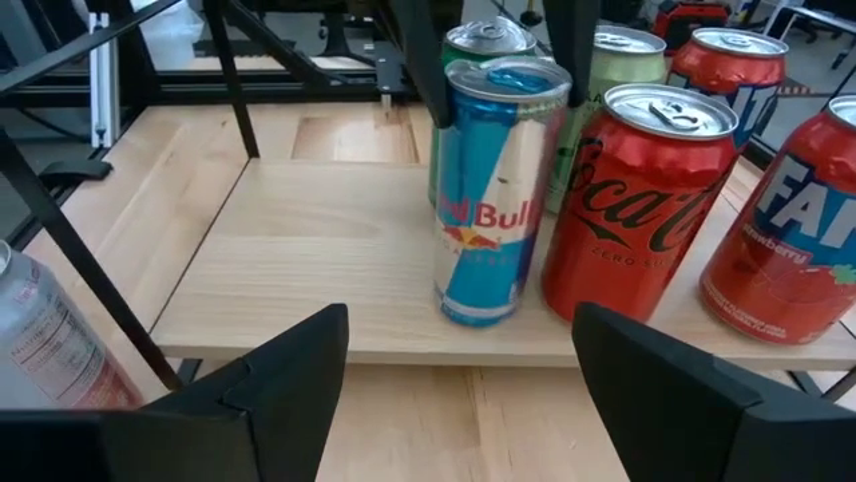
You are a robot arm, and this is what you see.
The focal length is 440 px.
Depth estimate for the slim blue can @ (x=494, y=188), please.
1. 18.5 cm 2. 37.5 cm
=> 1
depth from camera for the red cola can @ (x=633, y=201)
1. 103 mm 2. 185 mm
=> 2
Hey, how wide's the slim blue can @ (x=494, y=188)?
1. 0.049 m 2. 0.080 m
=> 1
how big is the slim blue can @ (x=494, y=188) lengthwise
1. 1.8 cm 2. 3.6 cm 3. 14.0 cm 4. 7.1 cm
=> 3
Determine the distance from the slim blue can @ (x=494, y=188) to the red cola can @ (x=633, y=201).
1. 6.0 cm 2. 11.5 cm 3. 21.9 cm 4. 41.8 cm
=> 1
